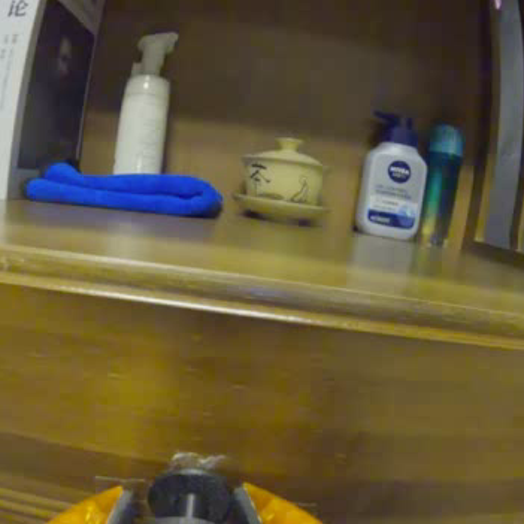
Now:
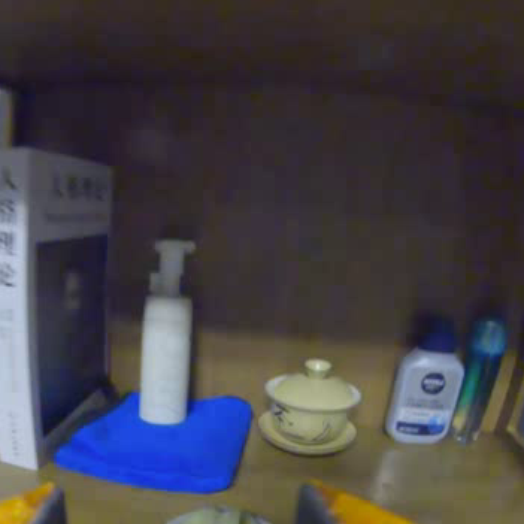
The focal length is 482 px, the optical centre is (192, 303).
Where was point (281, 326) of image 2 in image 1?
[252, 123]
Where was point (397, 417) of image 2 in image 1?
[368, 206]
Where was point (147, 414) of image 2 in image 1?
[121, 171]
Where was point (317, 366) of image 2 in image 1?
[288, 142]
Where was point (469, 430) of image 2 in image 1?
[438, 237]
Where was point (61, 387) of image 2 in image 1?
[39, 145]
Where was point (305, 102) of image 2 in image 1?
out of view
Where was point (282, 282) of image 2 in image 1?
[253, 82]
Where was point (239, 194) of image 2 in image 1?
[218, 12]
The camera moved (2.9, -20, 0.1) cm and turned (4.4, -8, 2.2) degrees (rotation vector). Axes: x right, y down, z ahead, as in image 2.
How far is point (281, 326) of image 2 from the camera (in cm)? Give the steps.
Same point in image 1: (252, 123)
Lens distortion: too large to triangulate
Depth by eye ≈ 44.0 cm
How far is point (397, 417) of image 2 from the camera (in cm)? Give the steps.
Same point in image 1: (368, 206)
Lens distortion: too large to triangulate
Depth by eye ≈ 40.6 cm
